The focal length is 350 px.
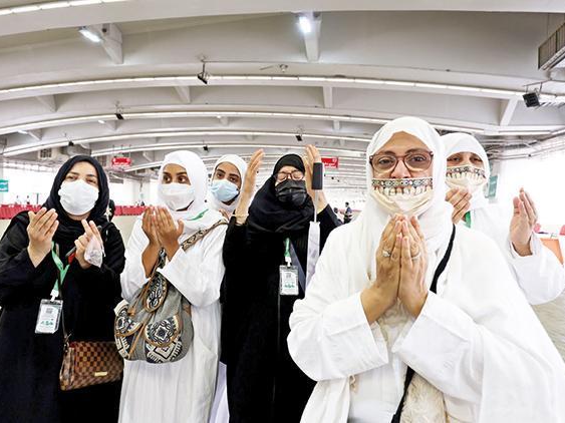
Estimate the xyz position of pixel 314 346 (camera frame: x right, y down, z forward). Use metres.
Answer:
(0.09, 0.39, 1.04)

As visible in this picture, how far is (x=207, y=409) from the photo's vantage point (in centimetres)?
173

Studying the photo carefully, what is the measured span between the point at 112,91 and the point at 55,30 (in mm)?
3822

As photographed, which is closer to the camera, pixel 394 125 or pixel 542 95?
pixel 394 125

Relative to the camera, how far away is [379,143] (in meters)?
1.22

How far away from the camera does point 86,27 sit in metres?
6.81

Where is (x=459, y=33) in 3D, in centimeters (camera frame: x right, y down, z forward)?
(366, -372, 767)

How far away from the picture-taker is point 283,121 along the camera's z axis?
14.9 meters

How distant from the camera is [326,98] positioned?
35.0 feet

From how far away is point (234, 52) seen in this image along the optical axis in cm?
781

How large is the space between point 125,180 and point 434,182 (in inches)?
1450

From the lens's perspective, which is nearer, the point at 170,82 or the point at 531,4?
the point at 531,4

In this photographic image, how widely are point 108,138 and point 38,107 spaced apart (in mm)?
4329

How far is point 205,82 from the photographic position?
8.73 meters

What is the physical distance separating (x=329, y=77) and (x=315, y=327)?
8.69 meters

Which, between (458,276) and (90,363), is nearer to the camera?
(458,276)

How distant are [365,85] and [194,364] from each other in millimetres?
8674

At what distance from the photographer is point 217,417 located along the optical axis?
1.98 metres

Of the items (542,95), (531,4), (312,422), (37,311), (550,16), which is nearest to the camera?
(312,422)

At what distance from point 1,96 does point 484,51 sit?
13097 mm

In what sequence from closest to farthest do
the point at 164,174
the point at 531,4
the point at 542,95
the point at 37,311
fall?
the point at 37,311 < the point at 164,174 < the point at 531,4 < the point at 542,95

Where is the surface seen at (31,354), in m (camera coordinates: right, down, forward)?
(-1.11, 0.63, 1.49)

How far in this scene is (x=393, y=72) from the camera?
826cm
